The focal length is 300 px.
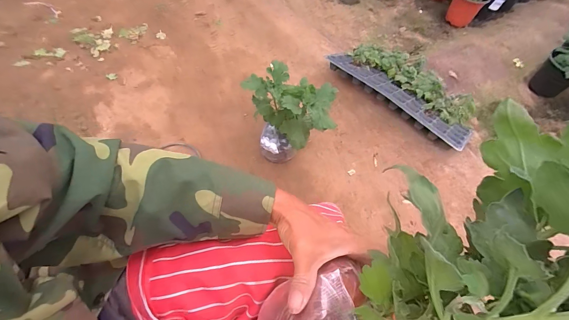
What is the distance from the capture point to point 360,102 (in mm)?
1029

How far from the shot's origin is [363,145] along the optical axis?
996 mm

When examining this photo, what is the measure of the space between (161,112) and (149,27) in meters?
0.52

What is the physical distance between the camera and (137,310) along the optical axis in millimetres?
384

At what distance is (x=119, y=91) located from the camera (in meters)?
1.13

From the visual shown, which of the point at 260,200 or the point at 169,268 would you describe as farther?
the point at 169,268

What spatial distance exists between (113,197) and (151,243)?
0.08 metres

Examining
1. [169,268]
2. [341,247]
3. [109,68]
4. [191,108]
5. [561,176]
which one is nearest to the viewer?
[561,176]

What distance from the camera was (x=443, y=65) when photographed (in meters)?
1.25

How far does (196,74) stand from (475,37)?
4.288ft

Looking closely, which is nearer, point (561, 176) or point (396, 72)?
point (561, 176)

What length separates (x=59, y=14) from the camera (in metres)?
1.35

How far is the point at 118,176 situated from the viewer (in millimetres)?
327

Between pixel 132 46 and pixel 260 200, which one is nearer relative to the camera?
pixel 260 200

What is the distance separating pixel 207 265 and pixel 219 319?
0.248 ft

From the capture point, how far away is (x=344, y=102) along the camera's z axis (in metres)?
1.08

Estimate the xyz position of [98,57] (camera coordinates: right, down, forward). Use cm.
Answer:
(-75.5, -41.6, 119.5)

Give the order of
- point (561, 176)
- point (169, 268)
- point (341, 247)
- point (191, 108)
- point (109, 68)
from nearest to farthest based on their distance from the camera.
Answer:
point (561, 176) < point (341, 247) < point (169, 268) < point (191, 108) < point (109, 68)

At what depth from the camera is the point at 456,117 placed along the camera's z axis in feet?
3.23

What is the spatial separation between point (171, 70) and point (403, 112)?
89.6cm

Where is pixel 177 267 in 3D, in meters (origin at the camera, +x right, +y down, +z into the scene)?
(-0.141, 0.141, 0.388)

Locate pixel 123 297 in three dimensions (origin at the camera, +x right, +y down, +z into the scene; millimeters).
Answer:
(-210, 180, 386)

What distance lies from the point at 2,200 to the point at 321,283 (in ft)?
0.93
